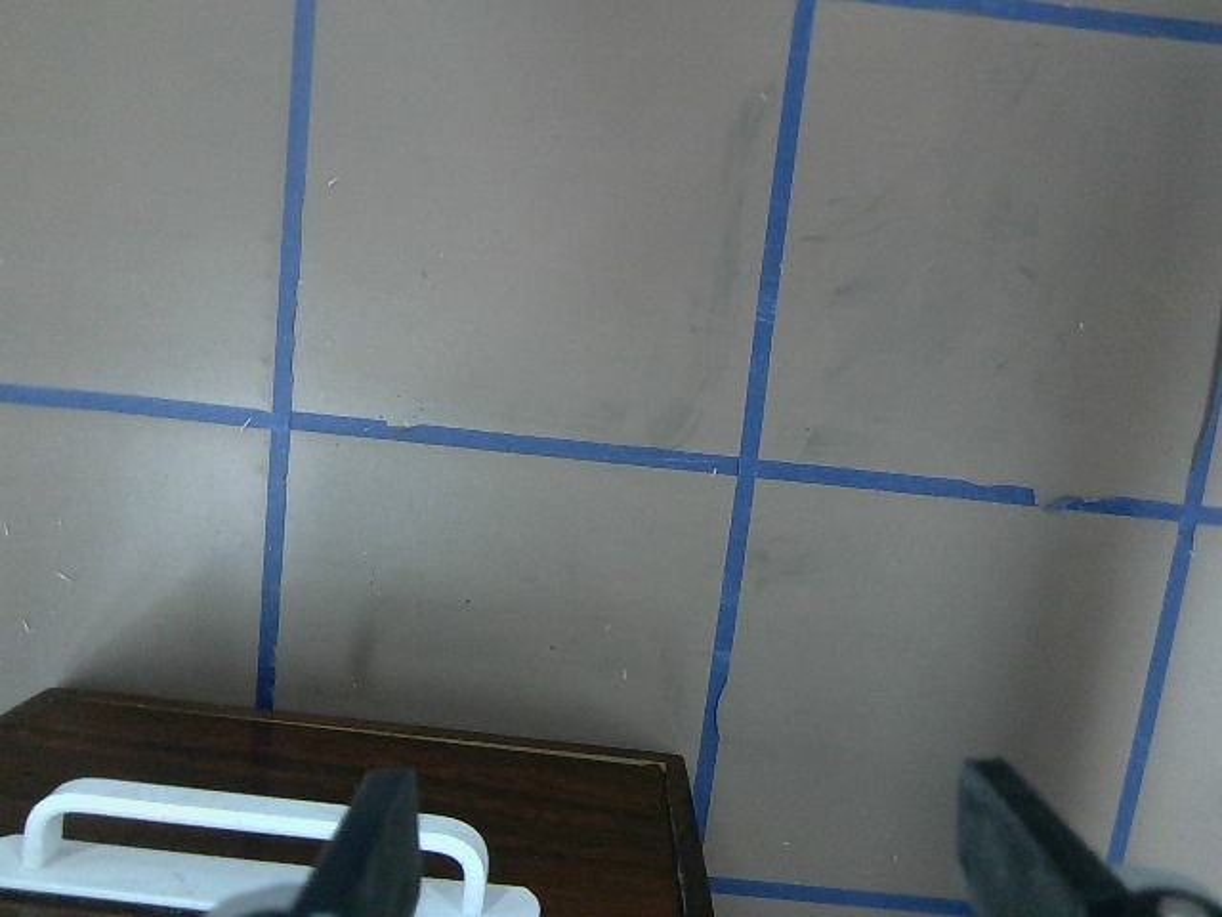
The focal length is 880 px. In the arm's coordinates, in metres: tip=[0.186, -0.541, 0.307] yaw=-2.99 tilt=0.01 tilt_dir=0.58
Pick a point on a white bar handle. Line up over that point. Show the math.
White bar handle: at (218, 810)
Going straight down, the gripper lands at: (643, 511)
Gap right in the image ≈ -0.158 m
Gap up in the image ≈ -0.080 m
Image right, in the arm's axes = (cos(yaw), sin(yaw)) = (cos(-2.99), sin(-2.99)) = (-0.989, -0.151)
Image up, in the arm's axes = (-sin(yaw), cos(yaw)) = (0.151, -0.989)
Move = gap right × image right + gap up × image up = -0.158 × (-0.989, -0.151) + (-0.080) × (0.151, -0.989) = (0.144, 0.103) m
Target = tip + move = (0.186, -0.541) + (0.144, 0.103) = (0.330, -0.438) m
Distance to move = √(0.144² + 0.103²) = 0.177 m
Already lined up (within 0.02 m)? 0.177 ≥ 0.02, so no
